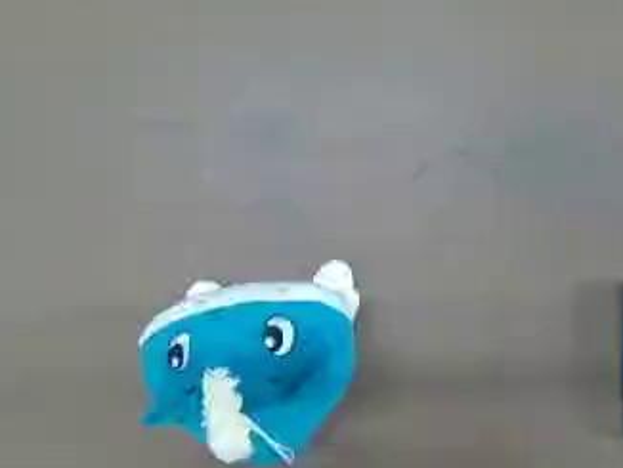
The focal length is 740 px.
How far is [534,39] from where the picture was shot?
598mm

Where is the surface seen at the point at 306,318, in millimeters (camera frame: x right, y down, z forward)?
(-3, 51, 446)

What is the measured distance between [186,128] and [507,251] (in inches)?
10.83

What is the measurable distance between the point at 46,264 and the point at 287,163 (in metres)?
0.21

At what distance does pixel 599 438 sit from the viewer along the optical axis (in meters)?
0.60

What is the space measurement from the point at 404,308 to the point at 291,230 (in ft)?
0.36

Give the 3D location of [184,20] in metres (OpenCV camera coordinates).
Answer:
(-0.100, -0.166, 0.604)

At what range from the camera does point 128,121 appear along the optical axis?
0.60m

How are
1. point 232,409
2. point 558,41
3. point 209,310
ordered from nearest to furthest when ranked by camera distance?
point 232,409
point 209,310
point 558,41

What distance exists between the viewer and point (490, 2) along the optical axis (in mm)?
599

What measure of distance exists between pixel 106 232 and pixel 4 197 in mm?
88

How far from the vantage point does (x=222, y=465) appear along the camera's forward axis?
60.6 cm

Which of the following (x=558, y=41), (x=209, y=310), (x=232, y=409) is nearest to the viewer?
(x=232, y=409)

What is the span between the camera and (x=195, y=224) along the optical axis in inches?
23.80

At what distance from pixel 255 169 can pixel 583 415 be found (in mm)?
336

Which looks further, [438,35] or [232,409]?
[438,35]

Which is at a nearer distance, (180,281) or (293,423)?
(293,423)

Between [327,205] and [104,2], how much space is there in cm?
23.8

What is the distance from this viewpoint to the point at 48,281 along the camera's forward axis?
0.61 m

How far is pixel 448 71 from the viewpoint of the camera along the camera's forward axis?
600mm

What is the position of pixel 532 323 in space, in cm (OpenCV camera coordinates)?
(17.9, 7.4, 59.9)

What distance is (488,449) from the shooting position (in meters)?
0.60

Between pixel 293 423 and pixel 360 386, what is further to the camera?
pixel 360 386
